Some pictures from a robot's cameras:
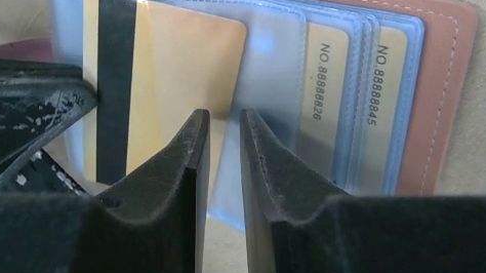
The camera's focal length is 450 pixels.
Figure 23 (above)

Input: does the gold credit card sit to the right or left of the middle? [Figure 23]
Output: Left
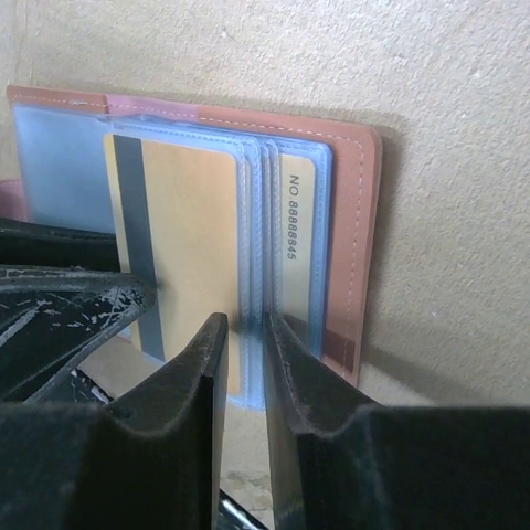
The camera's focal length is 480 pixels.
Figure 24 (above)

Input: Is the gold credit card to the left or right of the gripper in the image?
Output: Left
